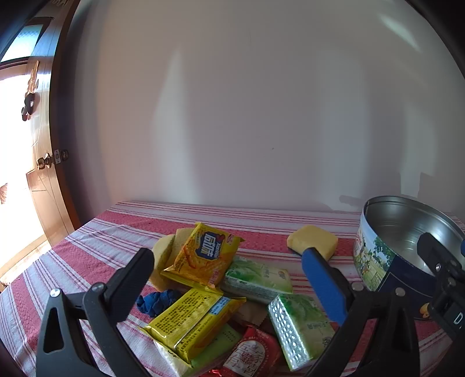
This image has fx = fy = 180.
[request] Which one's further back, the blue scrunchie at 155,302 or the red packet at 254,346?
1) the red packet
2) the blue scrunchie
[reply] 2
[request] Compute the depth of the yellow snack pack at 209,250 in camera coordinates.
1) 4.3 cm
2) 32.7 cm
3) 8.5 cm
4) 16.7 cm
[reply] 4
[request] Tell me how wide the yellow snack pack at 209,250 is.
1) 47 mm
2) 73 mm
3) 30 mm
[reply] 1
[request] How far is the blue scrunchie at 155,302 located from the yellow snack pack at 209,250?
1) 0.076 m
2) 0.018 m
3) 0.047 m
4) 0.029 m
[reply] 1
